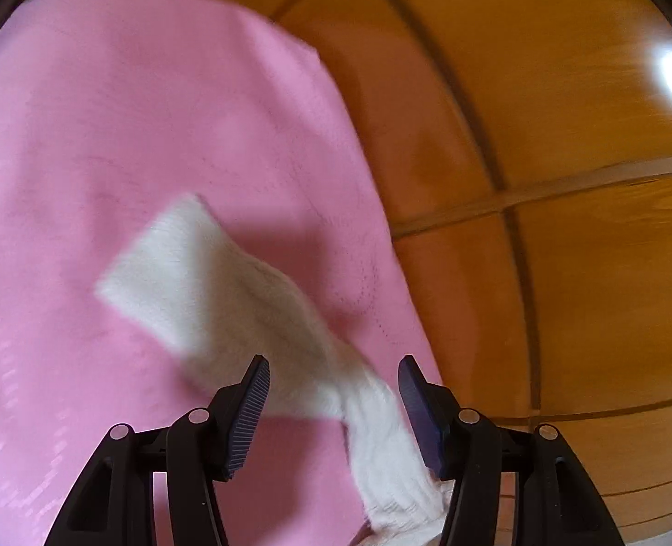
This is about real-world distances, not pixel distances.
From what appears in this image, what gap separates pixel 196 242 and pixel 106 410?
113 millimetres

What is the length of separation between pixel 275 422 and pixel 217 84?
268 millimetres

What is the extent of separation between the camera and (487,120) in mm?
236

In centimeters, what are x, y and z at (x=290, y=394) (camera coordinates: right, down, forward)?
(-3.5, 9.2, 20.2)

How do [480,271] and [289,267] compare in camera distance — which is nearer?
[289,267]

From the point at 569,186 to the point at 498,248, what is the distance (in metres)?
0.12

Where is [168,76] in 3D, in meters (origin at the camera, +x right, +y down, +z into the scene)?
(-0.118, -0.144, 0.143)

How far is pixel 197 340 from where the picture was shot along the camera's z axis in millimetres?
154

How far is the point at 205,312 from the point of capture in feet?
0.53

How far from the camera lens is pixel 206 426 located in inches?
2.52

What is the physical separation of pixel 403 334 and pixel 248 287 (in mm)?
225

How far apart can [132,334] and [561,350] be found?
1.520 ft

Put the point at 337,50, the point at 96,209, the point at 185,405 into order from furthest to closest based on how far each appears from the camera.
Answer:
1. the point at 337,50
2. the point at 185,405
3. the point at 96,209

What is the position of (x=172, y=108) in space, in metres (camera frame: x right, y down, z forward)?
(-0.110, -0.115, 0.148)

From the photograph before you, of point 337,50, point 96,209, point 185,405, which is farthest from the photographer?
point 337,50

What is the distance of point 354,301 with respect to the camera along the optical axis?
28.5 cm

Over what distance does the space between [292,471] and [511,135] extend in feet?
1.22

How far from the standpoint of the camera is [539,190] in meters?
0.24

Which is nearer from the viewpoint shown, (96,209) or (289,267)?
(96,209)

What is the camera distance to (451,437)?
0.07 meters

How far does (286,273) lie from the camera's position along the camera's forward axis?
0.727 feet

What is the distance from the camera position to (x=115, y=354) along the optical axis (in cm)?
11.0
